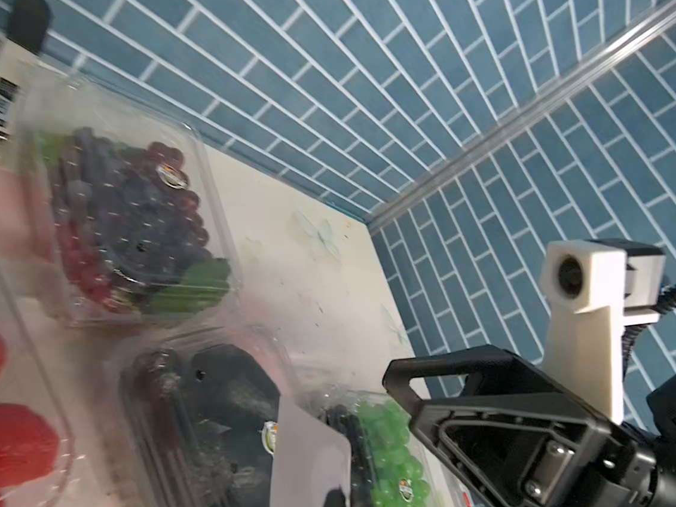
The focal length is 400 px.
How far off is pixel (459, 8) from whoever took this picture? (in inches) Return JSON.
=> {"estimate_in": 21.4}
Tell me: pixel (641, 500) or pixel (285, 45), which is nearer the camera? Return JSON.
=> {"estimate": "pixel (641, 500)"}
In three-dimensional space, how far apart are pixel (459, 8) and pixel (641, 500)? (in inches) Return JSON.
=> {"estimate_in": 21.7}
Which is farther out, pixel (182, 305) or pixel (665, 79)? Return JSON.
=> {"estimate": "pixel (665, 79)"}
Estimate how far from the lens pixel (552, 197) is. (in inches) Return JSON.
=> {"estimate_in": 28.0}
Estimate the distance that separates pixel (182, 305) and pixel (650, 112). (in inches) Return JSON.
=> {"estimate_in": 29.6}
Where along the depth axis is pixel (650, 112), counting from the camera? (in inches) Return JSON.
=> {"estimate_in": 25.3}
